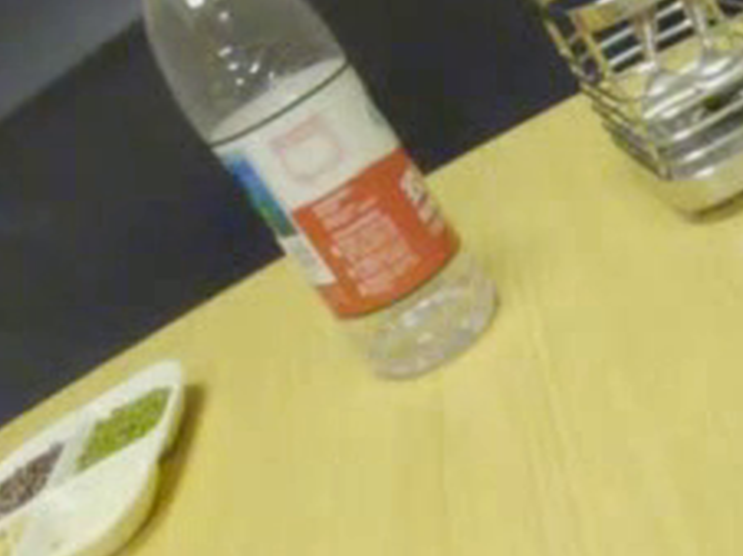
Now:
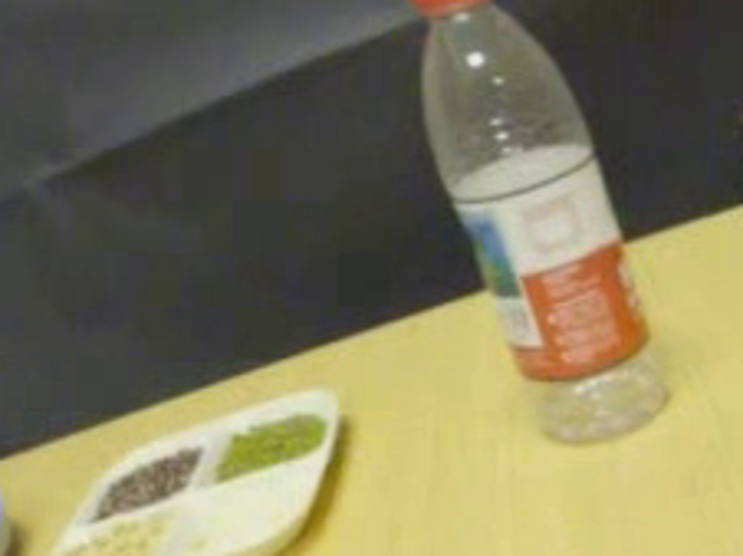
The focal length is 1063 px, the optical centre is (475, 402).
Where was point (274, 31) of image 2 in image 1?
[89, 1]
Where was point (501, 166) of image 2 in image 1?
[255, 98]
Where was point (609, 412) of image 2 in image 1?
[434, 337]
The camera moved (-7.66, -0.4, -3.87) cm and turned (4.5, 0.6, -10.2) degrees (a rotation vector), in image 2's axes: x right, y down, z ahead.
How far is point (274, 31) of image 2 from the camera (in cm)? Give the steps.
Same point in image 1: (89, 1)
Lens distortion: too large to triangulate
Estimated depth ≈ 74.0 cm
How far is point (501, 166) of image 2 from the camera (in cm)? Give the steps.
Same point in image 1: (255, 98)
Lens distortion: too large to triangulate
Estimated depth ≈ 40.7 cm
